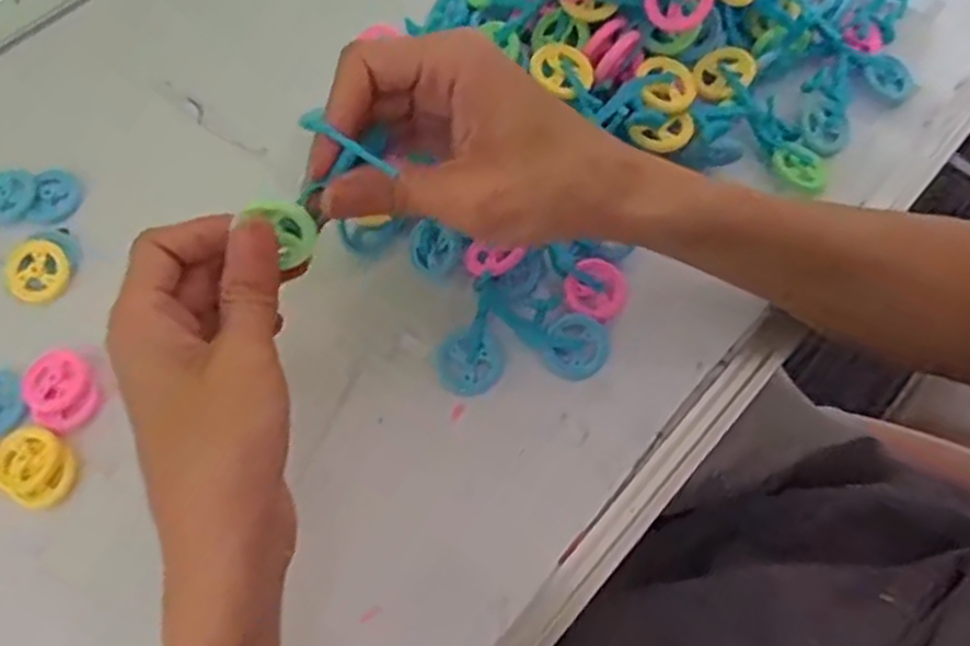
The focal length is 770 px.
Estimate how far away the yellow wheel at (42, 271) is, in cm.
36.9
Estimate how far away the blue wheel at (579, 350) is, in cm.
35.6
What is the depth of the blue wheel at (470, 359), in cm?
35.5
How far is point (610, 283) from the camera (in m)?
0.356
